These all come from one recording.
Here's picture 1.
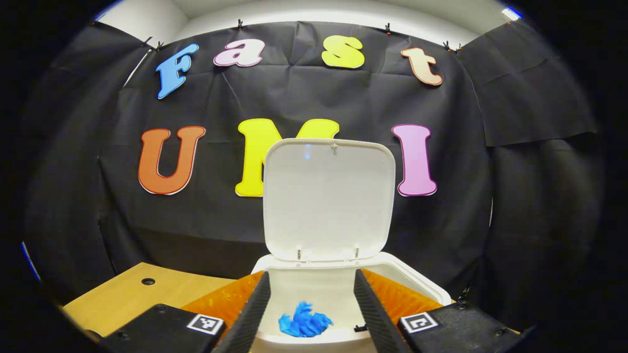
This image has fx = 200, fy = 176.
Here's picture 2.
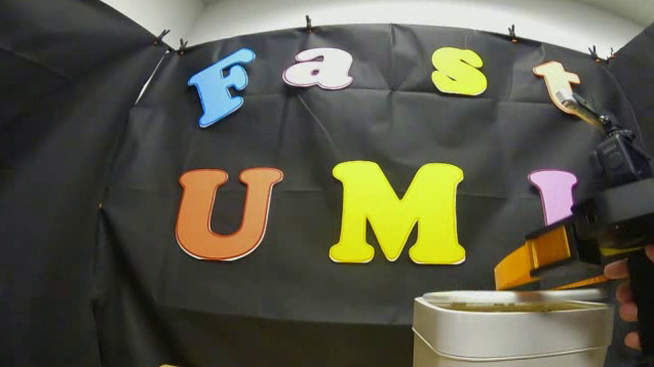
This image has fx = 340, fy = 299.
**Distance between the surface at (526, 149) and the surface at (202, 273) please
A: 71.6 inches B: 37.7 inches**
B

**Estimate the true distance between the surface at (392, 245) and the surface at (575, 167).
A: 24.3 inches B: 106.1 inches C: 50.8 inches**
A

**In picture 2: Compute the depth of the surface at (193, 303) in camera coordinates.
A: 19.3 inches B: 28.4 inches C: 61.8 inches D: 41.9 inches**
B

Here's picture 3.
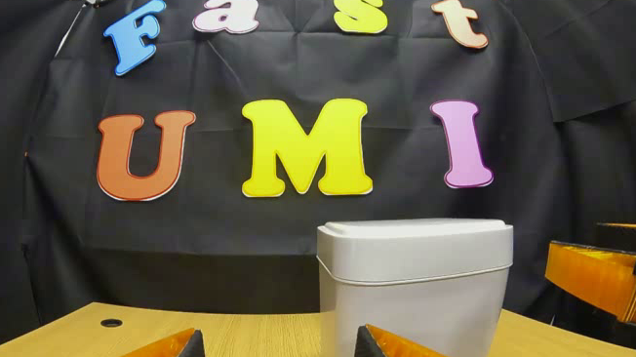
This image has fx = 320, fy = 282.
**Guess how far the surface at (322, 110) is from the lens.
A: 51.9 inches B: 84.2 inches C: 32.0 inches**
C

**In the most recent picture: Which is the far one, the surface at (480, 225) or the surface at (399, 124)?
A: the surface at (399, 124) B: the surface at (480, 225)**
A

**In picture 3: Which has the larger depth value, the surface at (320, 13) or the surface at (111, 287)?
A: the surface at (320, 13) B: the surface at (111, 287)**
A

